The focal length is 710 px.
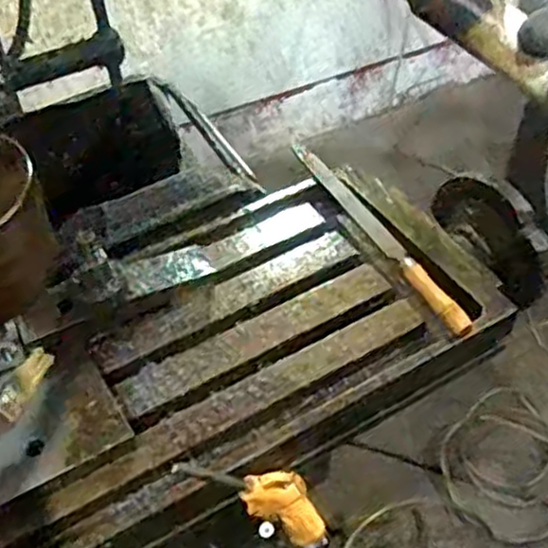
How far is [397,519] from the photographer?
1.279 metres

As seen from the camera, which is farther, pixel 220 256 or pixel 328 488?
pixel 328 488

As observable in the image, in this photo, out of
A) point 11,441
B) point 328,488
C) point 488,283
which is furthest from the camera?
point 328,488

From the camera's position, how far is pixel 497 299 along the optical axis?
0.611 m

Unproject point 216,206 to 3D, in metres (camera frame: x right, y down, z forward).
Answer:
(-0.056, -0.065, 0.684)

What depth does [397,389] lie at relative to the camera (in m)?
0.602

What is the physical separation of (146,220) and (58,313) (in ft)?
0.471

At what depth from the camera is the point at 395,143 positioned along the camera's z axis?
2.150 metres

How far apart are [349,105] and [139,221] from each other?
1.637m

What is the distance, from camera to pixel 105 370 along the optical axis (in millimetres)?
560

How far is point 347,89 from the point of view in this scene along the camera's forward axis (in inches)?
83.87

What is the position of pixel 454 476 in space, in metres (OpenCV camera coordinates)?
(0.366, 0.411, 1.448)

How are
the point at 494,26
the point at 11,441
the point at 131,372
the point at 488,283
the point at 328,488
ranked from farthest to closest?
1. the point at 328,488
2. the point at 488,283
3. the point at 131,372
4. the point at 11,441
5. the point at 494,26

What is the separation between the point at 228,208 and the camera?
0.688 meters

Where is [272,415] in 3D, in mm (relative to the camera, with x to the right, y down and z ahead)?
(-2, 108, 545)

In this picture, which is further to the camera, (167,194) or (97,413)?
(167,194)

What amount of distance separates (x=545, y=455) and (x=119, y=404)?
114.9cm

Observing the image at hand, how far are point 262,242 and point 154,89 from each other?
0.255 metres

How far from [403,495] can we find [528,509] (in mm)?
251

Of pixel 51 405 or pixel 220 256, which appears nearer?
pixel 51 405

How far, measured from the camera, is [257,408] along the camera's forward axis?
54.1 centimetres

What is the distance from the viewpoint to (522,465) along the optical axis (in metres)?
1.443

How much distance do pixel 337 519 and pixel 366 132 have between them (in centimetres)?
122.5
